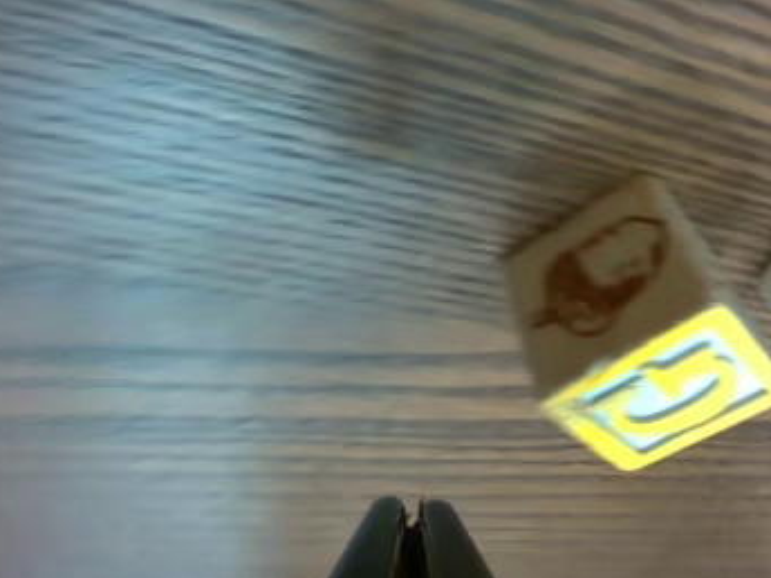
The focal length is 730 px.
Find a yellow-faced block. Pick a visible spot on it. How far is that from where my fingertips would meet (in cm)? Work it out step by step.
Where the fingertips would meet: pixel (406, 540), depth: about 9.5 cm
Yellow-faced block: pixel (651, 364), depth: about 10.3 cm
Ahead = object depth - fingertip depth = 10.3 - 9.5 = 0.8 cm
Right of the fingertips: about 3.5 cm
Down from the fingertips: about -2.2 cm
Total distance = sqrt(ahead^2 + right^2 + down^2) = sqrt(0.8^2 + 3.5^2 + (-2.2)^2) = 4.2 cm
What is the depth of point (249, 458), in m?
0.161
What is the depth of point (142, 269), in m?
0.120
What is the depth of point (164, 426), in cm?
15.0
